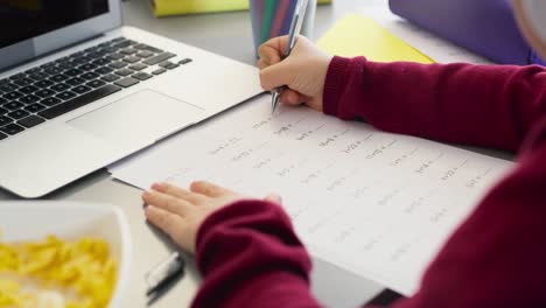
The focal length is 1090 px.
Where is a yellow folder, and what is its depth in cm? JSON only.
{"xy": [368, 41], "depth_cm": 118.7}
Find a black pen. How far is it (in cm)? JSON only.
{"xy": [165, 273], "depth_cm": 80.5}
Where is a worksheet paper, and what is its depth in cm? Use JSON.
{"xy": [334, 183], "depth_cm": 91.0}
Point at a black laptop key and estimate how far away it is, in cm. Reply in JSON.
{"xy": [78, 102], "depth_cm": 102.8}
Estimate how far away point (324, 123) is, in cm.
102.1
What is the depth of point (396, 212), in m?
0.87
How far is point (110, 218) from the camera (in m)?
0.82
